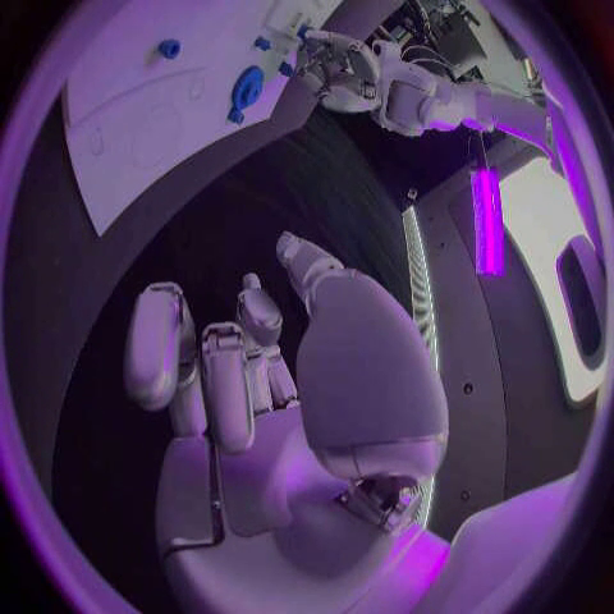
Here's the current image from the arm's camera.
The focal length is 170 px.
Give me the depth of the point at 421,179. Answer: About 1.91 m from the camera.
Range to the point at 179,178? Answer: Looks like 0.20 m.
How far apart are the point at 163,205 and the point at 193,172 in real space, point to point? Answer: They're about 0.07 m apart.
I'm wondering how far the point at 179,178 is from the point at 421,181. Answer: Around 2.93 m, point to point.
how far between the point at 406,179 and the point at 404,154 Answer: ~0.32 m
